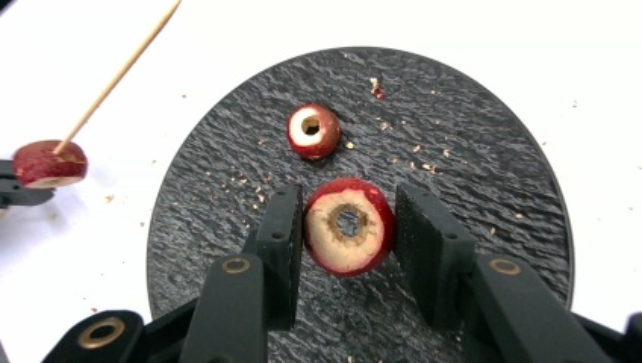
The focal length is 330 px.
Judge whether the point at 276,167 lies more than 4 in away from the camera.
Yep.
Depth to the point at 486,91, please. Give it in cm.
The point at 486,91 sits about 16.1 cm away.
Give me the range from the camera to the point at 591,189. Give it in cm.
Estimated at 15.9 cm.
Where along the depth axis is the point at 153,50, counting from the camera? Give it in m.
0.263 m or so.
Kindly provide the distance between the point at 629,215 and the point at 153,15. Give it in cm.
34.5 cm or so.
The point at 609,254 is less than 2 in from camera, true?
Nope.
